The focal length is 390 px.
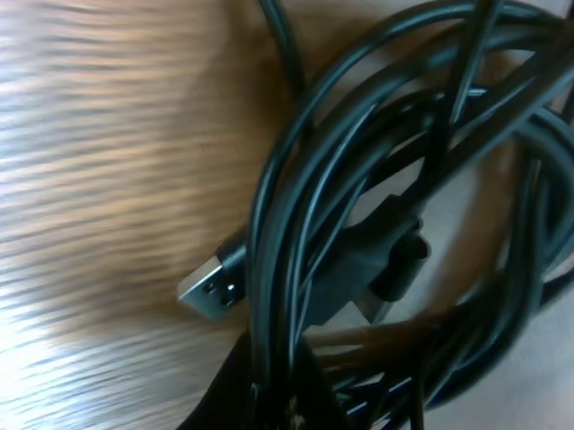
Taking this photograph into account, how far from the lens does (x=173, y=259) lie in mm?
86

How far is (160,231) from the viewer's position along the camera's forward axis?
3.24 inches

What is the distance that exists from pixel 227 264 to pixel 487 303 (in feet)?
0.259

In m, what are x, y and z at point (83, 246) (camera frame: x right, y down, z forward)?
(-0.042, 0.006, 0.078)

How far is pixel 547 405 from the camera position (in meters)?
0.177

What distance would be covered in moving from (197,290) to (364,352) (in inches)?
2.16

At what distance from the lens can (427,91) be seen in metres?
0.082

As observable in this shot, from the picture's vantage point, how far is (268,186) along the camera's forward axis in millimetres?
78

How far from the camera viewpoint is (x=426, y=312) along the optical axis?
0.394 feet

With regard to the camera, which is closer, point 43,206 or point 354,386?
point 43,206

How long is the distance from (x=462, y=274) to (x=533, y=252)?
0.069 feet

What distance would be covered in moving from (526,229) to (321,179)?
6.9 centimetres

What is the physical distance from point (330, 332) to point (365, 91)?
6.6 cm

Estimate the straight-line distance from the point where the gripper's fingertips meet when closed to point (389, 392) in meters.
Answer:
0.038

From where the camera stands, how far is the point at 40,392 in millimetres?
86

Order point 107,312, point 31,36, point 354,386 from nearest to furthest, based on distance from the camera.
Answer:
point 31,36 < point 107,312 < point 354,386

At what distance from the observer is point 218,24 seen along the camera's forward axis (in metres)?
0.071

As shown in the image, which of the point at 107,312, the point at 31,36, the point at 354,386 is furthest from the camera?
the point at 354,386

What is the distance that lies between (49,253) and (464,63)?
9.1cm

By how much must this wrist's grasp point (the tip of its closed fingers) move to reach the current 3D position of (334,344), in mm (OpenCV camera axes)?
(17, 3, 15)

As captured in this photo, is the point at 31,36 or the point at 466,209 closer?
the point at 31,36

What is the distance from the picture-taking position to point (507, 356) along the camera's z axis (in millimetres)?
149

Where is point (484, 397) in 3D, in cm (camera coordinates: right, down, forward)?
(7.8, 7.2, 15.4)

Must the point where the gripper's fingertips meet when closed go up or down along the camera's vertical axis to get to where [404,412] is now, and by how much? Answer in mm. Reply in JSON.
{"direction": "down", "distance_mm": 21}

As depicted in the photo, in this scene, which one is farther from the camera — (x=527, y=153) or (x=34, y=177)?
(x=527, y=153)

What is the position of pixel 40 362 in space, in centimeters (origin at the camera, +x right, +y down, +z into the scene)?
(-5.5, 3.3, 8.4)

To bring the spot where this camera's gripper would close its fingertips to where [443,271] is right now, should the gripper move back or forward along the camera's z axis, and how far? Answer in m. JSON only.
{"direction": "forward", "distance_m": 0.022}
